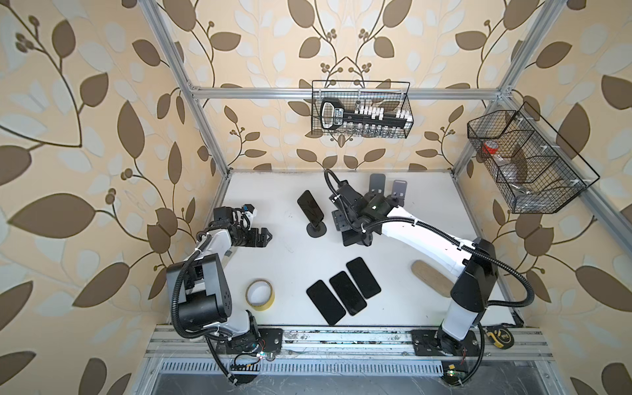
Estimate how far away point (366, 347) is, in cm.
74.6
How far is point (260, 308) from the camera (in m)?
0.830
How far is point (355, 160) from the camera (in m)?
1.215
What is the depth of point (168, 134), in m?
0.828
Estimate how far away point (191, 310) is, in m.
0.444
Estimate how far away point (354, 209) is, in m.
0.602
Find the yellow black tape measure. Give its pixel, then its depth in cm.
(503, 338), 73.6 cm
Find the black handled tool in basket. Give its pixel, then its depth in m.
(333, 115), 0.856 m
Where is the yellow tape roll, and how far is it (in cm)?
(261, 308), 83.0 cm
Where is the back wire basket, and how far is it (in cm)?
(380, 109), 82.5 cm
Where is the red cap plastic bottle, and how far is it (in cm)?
(490, 147), 89.1 cm
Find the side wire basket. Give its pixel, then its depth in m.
(537, 172), 0.743 m
